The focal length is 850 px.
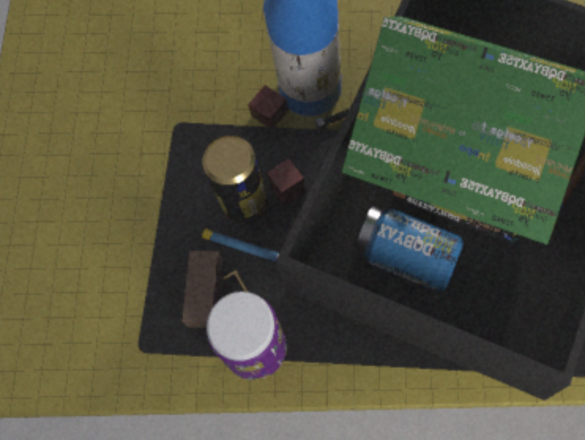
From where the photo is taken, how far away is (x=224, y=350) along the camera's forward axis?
80.5cm

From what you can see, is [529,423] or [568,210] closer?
[568,210]

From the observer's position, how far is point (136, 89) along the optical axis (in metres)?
1.044

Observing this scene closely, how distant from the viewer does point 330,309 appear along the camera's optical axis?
94.0 centimetres

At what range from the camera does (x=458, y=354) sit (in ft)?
2.836

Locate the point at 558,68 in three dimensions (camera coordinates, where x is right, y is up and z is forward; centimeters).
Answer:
(24.4, 13.8, 74.7)

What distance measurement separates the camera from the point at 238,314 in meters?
0.815

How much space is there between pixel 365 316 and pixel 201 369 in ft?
0.608

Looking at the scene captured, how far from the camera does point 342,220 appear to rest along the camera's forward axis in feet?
3.175

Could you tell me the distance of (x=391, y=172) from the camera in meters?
0.831

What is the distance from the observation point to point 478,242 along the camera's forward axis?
94.7cm

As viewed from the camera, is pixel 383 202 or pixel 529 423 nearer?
pixel 383 202

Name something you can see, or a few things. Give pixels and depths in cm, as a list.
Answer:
- block [286,182]: 94.3 cm
- bottle [303,27]: 83.0 cm
- box [470,126]: 79.0 cm

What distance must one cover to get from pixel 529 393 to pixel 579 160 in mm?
277

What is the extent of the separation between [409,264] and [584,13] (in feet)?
1.118

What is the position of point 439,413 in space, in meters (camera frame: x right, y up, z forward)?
(0.271, -0.355, 1.578)

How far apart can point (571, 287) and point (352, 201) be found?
26.3cm
